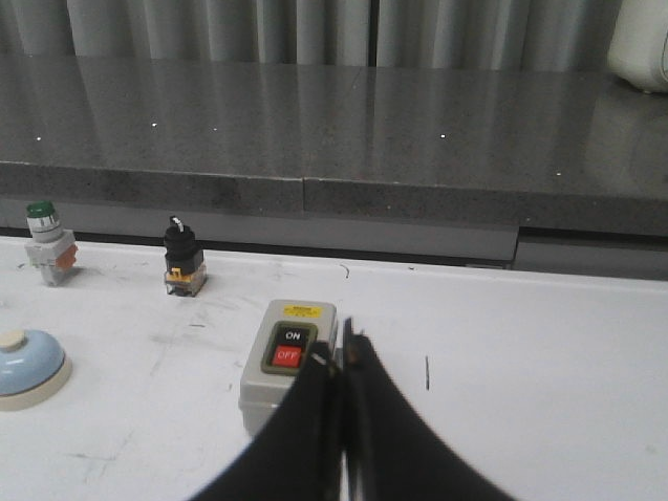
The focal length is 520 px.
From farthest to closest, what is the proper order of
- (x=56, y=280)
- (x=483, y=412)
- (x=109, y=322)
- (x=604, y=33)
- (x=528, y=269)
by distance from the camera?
(x=604, y=33), (x=528, y=269), (x=56, y=280), (x=109, y=322), (x=483, y=412)

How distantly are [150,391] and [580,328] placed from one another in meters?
0.371

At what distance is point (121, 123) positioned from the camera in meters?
0.683

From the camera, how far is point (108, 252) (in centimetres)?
57.9

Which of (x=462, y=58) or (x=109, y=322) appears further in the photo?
(x=462, y=58)

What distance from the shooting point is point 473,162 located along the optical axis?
0.563m

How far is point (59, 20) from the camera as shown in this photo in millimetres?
1144

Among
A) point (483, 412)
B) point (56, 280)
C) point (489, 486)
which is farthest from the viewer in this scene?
point (56, 280)

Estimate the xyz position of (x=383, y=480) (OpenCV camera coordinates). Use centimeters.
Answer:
(0.6, 2.8, 6.5)

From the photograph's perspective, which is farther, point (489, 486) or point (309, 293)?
point (309, 293)

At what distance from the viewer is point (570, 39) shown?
1.002 metres

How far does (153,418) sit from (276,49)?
2.952ft

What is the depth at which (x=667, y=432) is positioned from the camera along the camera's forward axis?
1.219 feet

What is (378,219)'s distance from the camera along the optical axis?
21.77 inches

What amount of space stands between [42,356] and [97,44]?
3.127ft

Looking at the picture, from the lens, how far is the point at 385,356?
438mm

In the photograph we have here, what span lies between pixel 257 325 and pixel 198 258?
93mm

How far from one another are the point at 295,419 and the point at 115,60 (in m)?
1.142

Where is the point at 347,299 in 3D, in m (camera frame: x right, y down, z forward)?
(0.013, 0.048, 0.507)

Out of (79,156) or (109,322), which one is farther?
(79,156)

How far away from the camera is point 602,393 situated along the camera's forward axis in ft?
1.322

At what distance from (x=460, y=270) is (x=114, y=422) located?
0.355m

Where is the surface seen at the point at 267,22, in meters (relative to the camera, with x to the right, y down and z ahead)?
(-0.136, -0.469, 1.056)
